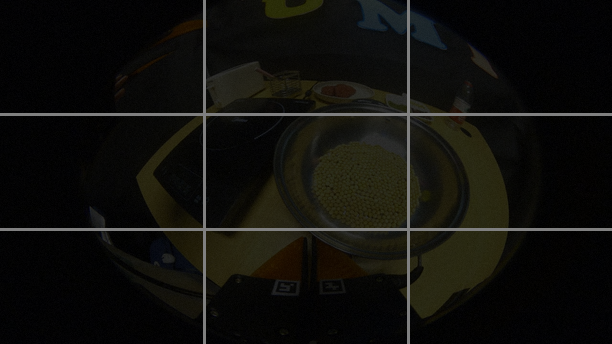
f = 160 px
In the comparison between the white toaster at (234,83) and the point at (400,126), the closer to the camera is the point at (400,126).
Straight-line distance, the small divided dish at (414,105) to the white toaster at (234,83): 64 cm.
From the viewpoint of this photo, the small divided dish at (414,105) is 39 cm away.
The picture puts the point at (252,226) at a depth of 20 cm.
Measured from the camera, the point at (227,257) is 17 cm away.
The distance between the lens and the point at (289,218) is 21 cm.
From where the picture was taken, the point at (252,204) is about 23 cm away.
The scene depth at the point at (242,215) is 21 cm.
